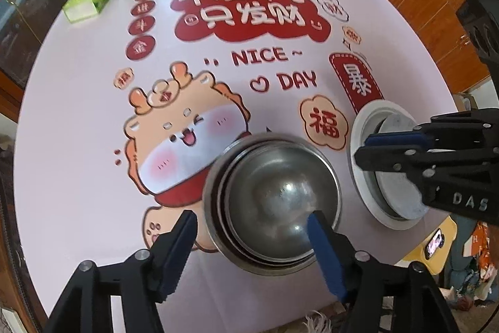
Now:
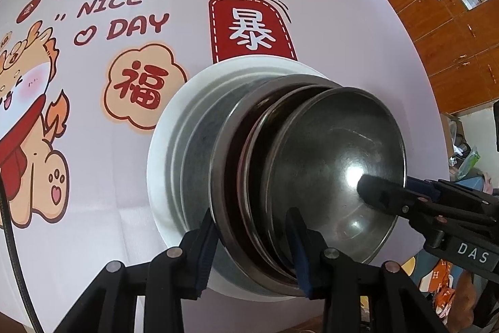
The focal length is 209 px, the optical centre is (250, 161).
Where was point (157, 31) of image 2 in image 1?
[315, 85]
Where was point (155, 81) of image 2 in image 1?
[331, 121]
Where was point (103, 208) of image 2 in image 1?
hidden
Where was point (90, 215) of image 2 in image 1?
hidden
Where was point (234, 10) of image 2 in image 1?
[344, 65]
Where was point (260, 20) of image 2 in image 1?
[359, 72]
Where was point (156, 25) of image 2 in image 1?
[311, 81]
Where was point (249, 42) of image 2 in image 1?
[361, 90]
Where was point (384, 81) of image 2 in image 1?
[421, 96]
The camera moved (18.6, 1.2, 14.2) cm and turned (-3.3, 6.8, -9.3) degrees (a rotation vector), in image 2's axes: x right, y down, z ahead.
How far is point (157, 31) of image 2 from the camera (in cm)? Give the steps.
Match in image 1: (315, 85)
Lens distortion: too large to triangulate
Depth: about 17.3 cm
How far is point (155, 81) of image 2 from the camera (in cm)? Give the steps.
Match in image 1: (331, 121)
Lens distortion: too large to triangulate
Depth: about 16.7 cm
